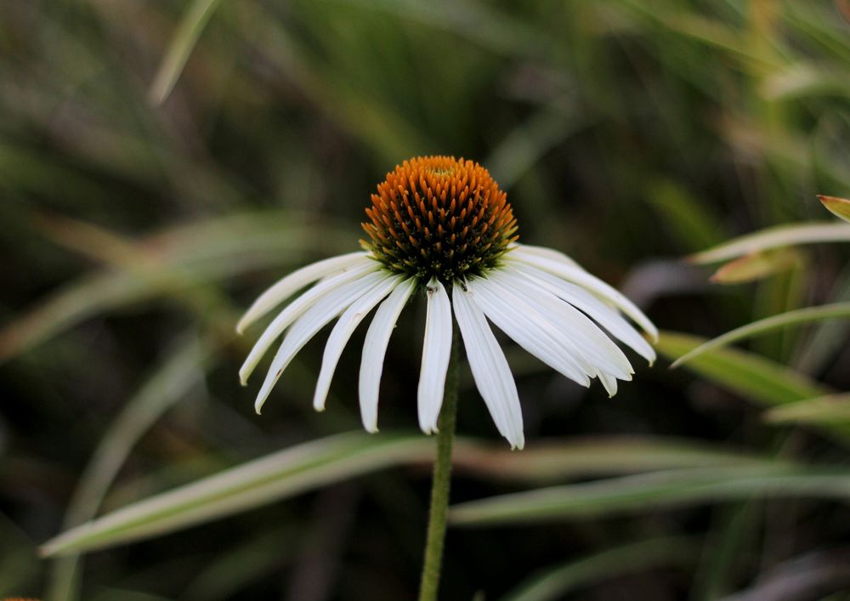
The flower center disc @ (439, 219): how wide?
about 32 mm
I need the width of the echinacea flower @ (458, 279).
about 77 mm
Looking at this photo, what's the depth of the drooping white petal @ (489, 367)?
about 229 mm
The drooping white petal @ (489, 367), length end to end?
about 33 mm
Depth reading at the flower center disc @ (439, 219)?
about 260 mm
